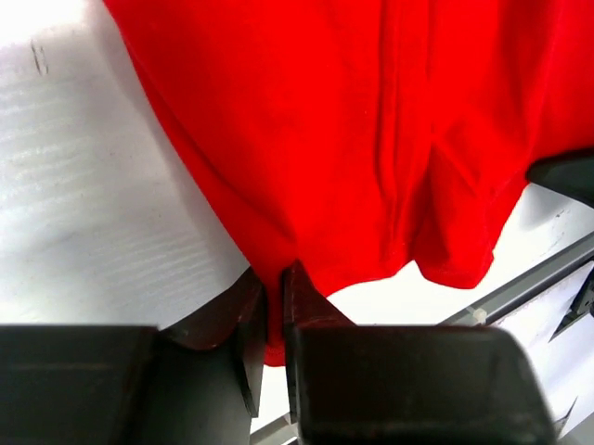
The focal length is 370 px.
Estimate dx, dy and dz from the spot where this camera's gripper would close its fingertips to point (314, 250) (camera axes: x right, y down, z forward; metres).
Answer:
(0.015, -0.006, 0.003)

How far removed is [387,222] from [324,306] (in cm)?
8.3

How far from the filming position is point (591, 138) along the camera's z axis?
18.6 cm

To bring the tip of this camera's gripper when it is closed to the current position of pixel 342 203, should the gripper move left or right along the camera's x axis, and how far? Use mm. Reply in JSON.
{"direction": "right", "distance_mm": 27}

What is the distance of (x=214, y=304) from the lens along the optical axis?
9.6cm

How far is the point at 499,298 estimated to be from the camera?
0.901 ft

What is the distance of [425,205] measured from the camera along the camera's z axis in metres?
0.17

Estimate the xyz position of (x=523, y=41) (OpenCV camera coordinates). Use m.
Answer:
(0.101, -0.080, 0.155)

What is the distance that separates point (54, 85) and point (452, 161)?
6.05 inches

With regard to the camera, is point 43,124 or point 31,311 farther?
point 31,311

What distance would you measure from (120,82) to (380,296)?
161mm

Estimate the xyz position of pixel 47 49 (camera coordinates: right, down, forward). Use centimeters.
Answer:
(-5.9, -4.3, 8.8)

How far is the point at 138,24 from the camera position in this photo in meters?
0.09

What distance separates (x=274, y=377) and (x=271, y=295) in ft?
0.27

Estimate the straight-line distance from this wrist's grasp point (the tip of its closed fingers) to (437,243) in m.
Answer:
0.08

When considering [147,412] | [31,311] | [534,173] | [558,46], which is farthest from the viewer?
[534,173]

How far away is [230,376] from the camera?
0.07 meters

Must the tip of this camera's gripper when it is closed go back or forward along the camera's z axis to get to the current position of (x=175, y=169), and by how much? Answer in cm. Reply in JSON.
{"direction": "back", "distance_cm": 3.4}

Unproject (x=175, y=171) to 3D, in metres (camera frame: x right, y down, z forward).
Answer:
(-0.036, -0.017, 0.116)

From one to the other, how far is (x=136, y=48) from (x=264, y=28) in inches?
1.42

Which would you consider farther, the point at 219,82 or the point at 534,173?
the point at 534,173

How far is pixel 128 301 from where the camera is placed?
0.13m

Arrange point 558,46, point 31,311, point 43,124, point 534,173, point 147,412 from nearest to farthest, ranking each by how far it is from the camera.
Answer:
point 147,412, point 43,124, point 31,311, point 558,46, point 534,173

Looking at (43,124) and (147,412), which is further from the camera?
(43,124)

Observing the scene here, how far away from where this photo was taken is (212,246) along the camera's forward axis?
136mm

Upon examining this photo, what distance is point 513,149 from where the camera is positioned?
181 mm

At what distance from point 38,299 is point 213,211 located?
0.205 feet
